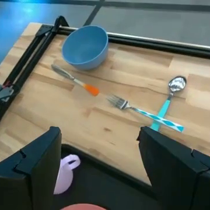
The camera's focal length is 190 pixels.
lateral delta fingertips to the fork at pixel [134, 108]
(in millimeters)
Right 113 millimeters
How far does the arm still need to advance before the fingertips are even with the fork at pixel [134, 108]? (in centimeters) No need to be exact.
37 centimeters
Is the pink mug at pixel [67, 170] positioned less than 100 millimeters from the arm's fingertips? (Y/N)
N
